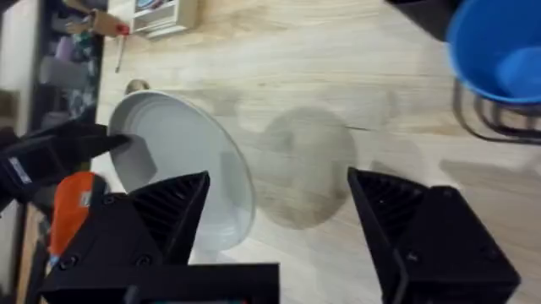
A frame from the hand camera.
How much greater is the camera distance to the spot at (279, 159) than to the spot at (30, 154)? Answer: I'd say 12.5 cm.
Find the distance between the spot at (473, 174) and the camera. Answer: The camera is 29.8 cm from the spot at (473, 174).
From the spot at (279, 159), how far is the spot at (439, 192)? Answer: Roughly 31.4 cm in a straight line.
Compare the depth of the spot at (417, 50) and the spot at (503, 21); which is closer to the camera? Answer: Going with the spot at (503, 21).
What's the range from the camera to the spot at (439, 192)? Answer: Maybe 14.7 cm.
